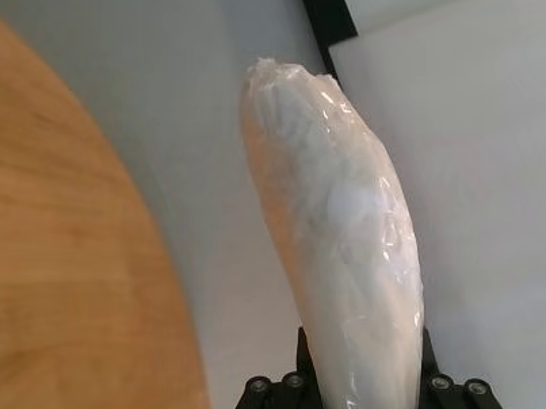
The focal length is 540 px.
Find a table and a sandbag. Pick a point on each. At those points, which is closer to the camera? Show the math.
Table: pixel (18, 281), depth ≈ 36.4 cm
Sandbag: pixel (343, 267), depth ≈ 14.1 cm
Depths: 14.1 < 36.4
Answer: sandbag
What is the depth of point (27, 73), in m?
0.46
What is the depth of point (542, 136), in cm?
59.6
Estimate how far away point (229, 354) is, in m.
0.60
